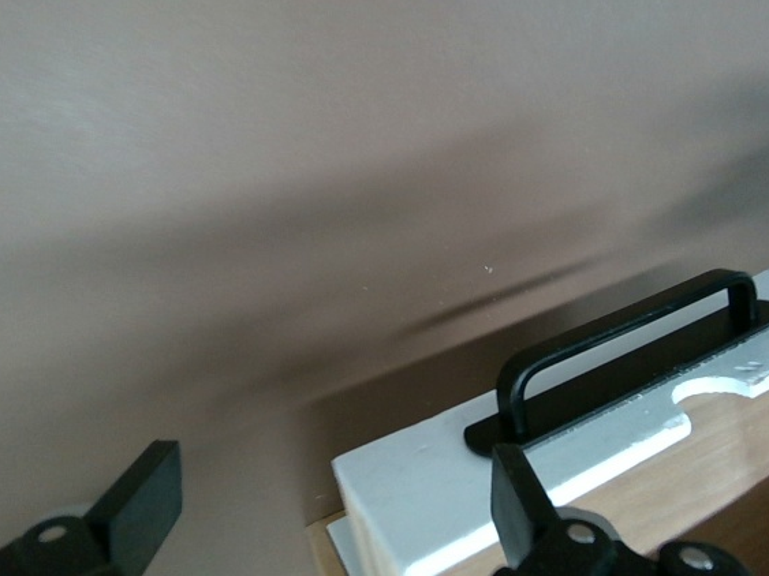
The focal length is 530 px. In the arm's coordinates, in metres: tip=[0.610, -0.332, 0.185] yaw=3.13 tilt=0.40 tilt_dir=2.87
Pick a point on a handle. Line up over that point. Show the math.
Handle: at (648, 310)
Going straight down, the gripper lands at: (242, 301)
Offset right in the picture ≈ 0.183 m
Offset up in the picture ≈ 0.010 m
Picture right, in the arm's axes = (cos(yaw), sin(yaw)) = (cos(3.13), sin(3.13)) = (-1.000, 0.012)
Picture up, in the arm's axes = (-sin(yaw), cos(yaw)) = (-0.012, -1.000)
Move = offset right × picture right + offset up × picture up = 0.183 × (-1.000, 0.012) + 0.010 × (-0.012, -1.000) = (-0.183, -0.008) m
New position = tip + move = (0.610, -0.332) + (-0.183, -0.008) = (0.427, -0.340) m
Distance to move = √((-0.183)² + (-0.008)²) = 0.183 m
Lined up before moving (within 0.02 m)? 0.183 ≥ 0.02, so no
